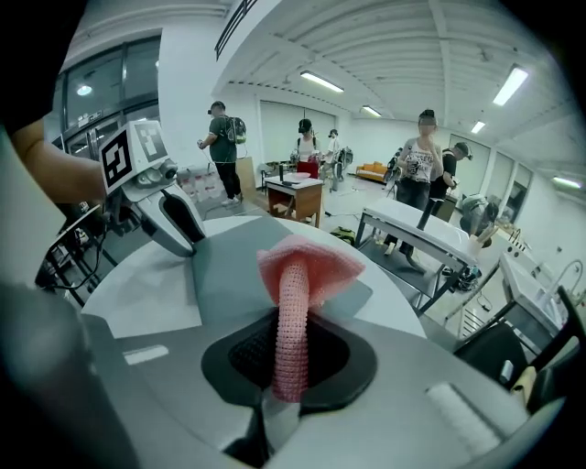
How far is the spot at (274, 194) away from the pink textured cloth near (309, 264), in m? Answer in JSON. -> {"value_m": 1.864}
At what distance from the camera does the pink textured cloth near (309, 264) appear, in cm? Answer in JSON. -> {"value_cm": 9.7}
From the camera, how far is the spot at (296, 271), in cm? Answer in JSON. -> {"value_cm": 9.4}
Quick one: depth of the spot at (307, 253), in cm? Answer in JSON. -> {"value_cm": 9.4}
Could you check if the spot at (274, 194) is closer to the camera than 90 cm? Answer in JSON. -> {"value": false}
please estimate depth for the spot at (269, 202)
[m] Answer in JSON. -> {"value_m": 1.923}
